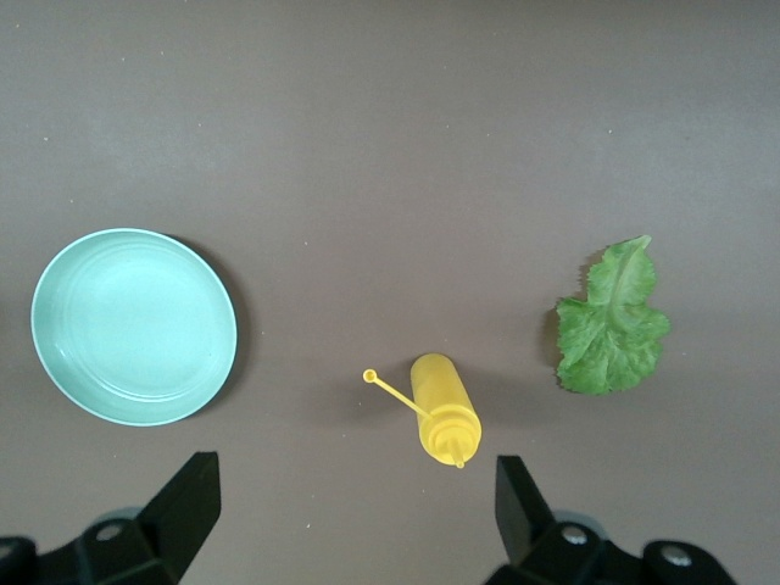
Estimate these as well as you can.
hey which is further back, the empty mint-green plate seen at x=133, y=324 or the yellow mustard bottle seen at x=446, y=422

The empty mint-green plate.

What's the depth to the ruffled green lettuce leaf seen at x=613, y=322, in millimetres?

~471 mm.

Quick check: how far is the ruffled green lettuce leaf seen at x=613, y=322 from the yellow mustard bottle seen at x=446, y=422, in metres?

~0.228 m.

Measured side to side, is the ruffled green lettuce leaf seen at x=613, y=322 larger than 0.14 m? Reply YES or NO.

NO.

